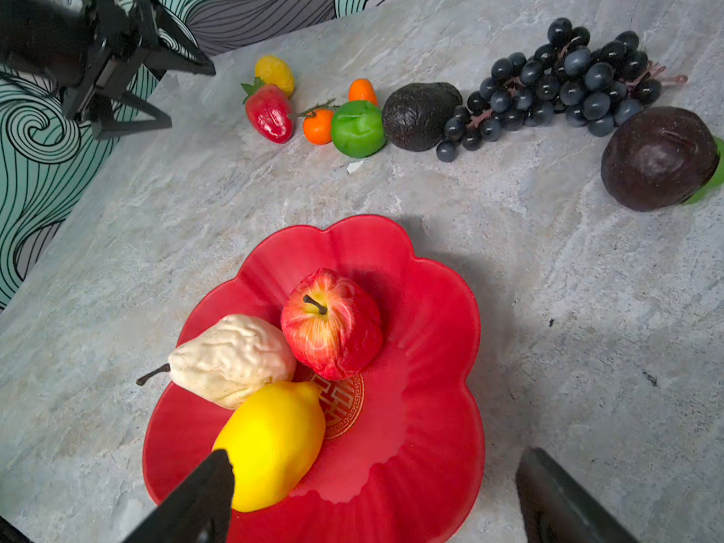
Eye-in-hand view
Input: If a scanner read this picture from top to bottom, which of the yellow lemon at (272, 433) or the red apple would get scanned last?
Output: the yellow lemon
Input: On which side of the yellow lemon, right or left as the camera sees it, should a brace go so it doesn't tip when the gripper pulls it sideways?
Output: right
